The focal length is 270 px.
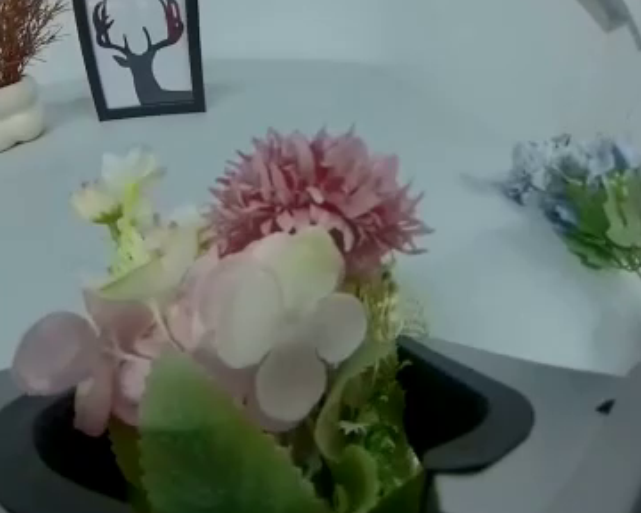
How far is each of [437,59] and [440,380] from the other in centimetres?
98.1

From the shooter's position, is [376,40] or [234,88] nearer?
[234,88]

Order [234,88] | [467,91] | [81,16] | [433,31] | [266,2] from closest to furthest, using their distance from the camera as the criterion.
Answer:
[81,16] → [234,88] → [266,2] → [433,31] → [467,91]

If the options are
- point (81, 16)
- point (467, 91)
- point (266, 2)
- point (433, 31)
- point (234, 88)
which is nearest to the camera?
point (81, 16)

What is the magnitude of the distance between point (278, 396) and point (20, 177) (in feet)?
1.052

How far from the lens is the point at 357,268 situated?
9.9 centimetres

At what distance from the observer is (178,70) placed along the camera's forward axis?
24.9 cm

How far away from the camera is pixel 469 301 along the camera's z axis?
7.09 inches

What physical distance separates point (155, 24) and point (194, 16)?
47mm

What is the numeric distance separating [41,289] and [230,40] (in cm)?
63.9

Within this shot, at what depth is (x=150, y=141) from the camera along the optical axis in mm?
237

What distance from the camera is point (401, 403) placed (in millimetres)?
95

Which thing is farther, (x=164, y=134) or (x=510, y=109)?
(x=510, y=109)

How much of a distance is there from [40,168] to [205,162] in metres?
0.186

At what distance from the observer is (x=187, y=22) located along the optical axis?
0.212 meters

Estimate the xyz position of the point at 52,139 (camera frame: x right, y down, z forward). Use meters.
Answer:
(-0.323, -0.136, 0.208)

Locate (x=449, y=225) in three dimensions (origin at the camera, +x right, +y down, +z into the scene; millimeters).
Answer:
(115, -25, 232)

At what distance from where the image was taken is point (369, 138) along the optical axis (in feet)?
1.054

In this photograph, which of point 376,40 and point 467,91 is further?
point 467,91

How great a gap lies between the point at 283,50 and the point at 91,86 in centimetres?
48.8

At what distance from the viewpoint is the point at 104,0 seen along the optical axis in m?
0.153

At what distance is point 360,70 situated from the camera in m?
0.599

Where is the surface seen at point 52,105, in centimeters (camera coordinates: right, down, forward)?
(-43.6, -24.1, 26.3)
